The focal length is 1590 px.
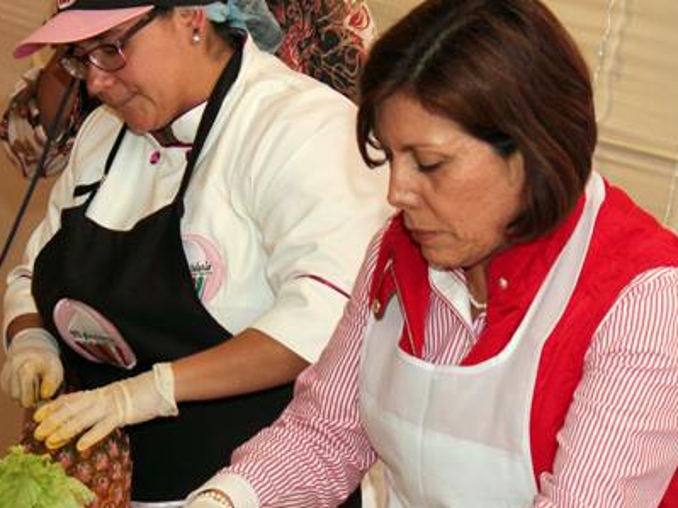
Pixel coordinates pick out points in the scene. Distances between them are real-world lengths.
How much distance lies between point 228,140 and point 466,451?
806 mm

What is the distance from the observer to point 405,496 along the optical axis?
7.31 feet

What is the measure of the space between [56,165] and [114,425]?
0.96m

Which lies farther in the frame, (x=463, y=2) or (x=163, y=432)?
(x=163, y=432)

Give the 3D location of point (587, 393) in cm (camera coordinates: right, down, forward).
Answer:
(31, 17, 197)

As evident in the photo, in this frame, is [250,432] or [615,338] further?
[250,432]

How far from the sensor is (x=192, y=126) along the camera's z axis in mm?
2707

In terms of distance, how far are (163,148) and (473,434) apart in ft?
3.04

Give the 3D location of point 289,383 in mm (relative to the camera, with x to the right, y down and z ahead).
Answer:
(-82, 216, 2645)

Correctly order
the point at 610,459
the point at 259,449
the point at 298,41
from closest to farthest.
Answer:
the point at 610,459, the point at 259,449, the point at 298,41

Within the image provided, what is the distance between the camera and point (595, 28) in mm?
3031

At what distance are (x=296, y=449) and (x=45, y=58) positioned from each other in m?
1.31

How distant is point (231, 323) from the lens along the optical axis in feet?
8.72

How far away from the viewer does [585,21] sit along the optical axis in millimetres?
3048

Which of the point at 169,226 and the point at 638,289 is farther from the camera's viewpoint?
the point at 169,226

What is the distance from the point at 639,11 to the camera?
2.96 m

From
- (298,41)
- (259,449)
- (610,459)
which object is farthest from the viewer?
(298,41)

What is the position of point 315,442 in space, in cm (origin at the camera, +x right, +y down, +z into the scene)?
(-3, 28, 233)

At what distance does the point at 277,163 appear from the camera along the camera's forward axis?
102 inches

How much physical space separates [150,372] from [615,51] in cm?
109

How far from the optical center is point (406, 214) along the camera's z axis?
205 cm

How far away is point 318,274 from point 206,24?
1.58 feet

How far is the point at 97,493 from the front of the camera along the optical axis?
8.04 feet
